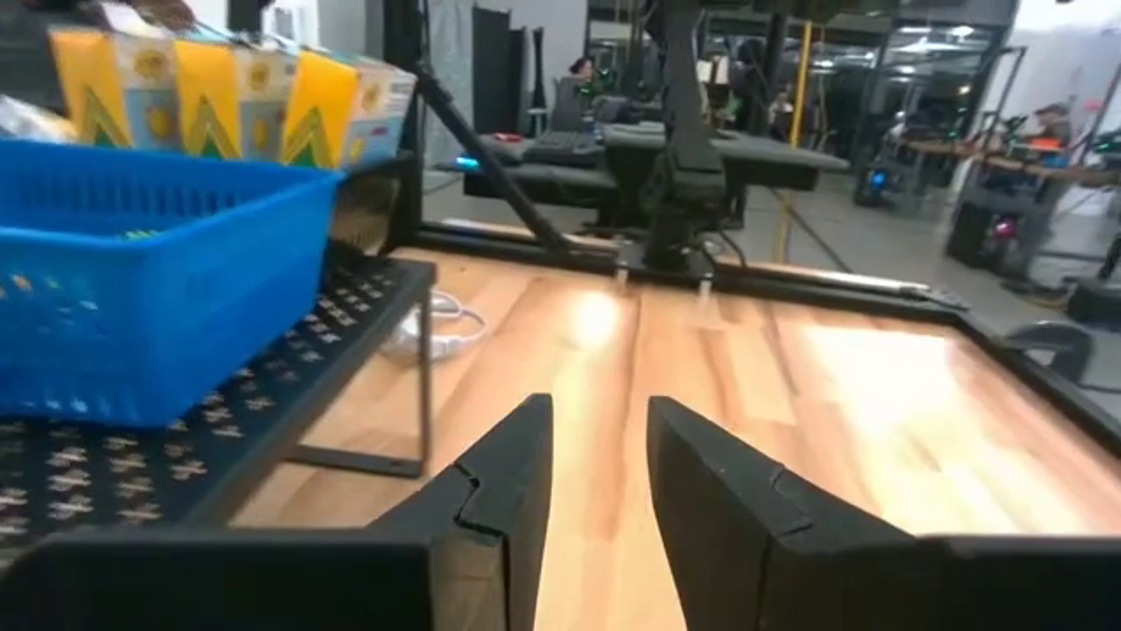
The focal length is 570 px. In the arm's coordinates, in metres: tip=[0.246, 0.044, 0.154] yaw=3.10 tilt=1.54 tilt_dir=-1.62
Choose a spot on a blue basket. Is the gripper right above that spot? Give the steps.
Blue basket: pixel (137, 318)
Going straight down, the gripper lands: below the image
Gap right in the image ≈ -0.107 m
Gap up in the image ≈ 0.026 m
Image right, in the arm's axes = (cos(yaw), sin(yaw)) = (cos(3.10), sin(3.10)) = (-0.999, 0.042)
Image up, in the arm's axes = (-sin(yaw), cos(yaw)) = (-0.042, -0.999)
Move = gap right × image right + gap up × image up = -0.107 × (-0.999, 0.042) + 0.026 × (-0.042, -0.999) = (0.106, -0.030) m
Goal = tip + move = (0.246, 0.044) + (0.106, -0.030) = (0.352, 0.014) m
Distance to move = √(0.106² + (-0.030)²) = 0.110 m
Lined up (within 0.02 m)? 0.110 ≥ 0.02, so no
